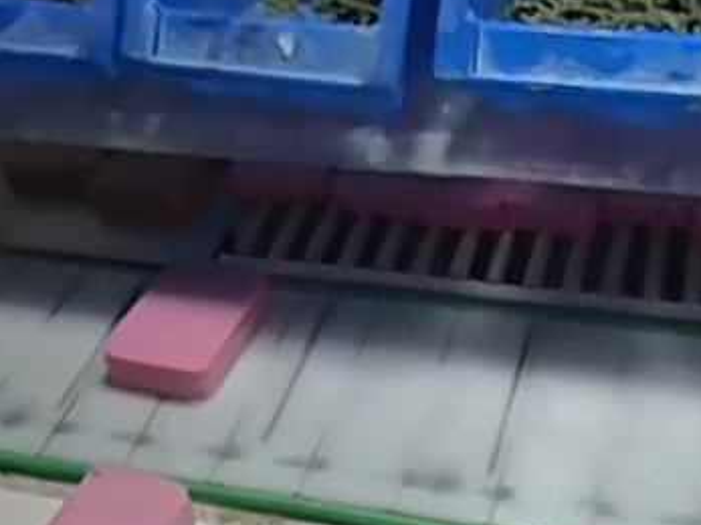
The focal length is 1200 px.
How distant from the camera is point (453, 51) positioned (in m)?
0.443

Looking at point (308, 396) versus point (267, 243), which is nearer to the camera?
point (308, 396)

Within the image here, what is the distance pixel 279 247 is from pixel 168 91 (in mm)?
116

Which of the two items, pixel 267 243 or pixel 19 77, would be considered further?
pixel 267 243

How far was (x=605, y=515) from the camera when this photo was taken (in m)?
0.446

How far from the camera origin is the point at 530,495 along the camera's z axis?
0.459 meters

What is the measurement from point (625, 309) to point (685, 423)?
0.249 ft

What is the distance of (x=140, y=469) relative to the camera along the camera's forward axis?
0.489 metres

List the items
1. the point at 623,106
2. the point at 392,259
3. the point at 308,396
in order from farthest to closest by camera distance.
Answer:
1. the point at 392,259
2. the point at 308,396
3. the point at 623,106

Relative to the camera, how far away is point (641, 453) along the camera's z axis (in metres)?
0.464

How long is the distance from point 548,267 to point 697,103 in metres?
0.163

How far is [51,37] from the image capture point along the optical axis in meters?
0.494

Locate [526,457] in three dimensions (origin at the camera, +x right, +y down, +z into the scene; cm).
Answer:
(7.0, 7.7, 47.3)

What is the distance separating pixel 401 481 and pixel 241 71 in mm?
172

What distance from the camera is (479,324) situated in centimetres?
53.7

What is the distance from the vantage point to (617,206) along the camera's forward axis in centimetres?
56.3

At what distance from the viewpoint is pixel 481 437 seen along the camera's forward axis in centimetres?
48.5

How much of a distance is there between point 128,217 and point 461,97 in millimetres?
225

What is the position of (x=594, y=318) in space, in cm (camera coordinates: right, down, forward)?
(11.0, 2.5, 53.1)

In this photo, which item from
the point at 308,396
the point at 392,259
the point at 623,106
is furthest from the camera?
the point at 392,259

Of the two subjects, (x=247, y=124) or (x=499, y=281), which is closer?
(x=247, y=124)

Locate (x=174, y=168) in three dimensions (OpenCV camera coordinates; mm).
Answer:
(-92, -50, 642)

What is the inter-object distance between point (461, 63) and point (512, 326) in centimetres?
14.0
